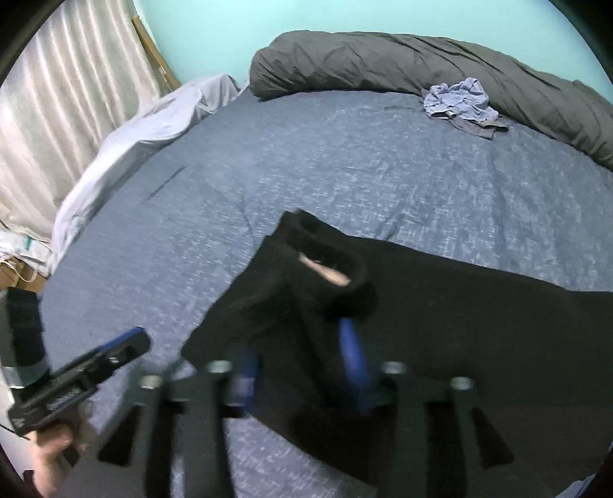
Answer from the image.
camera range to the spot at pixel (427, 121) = 39.1 cm.
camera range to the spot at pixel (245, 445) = 16.4 cm.
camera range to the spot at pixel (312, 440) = 14.0 cm.
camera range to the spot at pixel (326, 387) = 16.1 cm.
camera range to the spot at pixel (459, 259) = 21.2 cm.
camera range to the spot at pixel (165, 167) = 56.7 cm.
